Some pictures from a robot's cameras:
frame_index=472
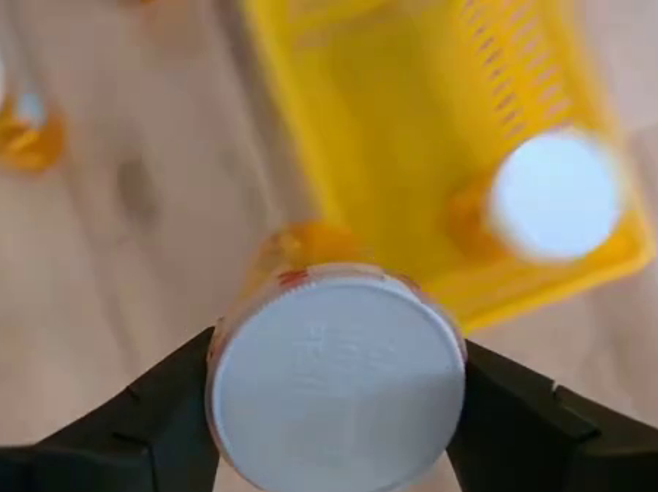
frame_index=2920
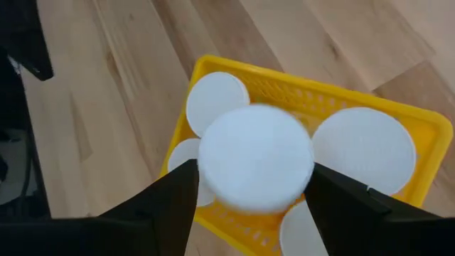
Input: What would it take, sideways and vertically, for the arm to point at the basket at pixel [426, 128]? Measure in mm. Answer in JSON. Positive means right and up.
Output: {"right_mm": 83, "up_mm": 17}
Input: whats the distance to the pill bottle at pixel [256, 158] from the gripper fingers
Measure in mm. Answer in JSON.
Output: {"value_mm": 22}
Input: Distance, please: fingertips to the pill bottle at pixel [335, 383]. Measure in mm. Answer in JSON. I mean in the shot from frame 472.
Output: {"value_mm": 28}
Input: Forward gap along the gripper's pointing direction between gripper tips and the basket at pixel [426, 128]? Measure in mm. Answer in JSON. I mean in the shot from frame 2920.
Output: {"value_mm": 7}
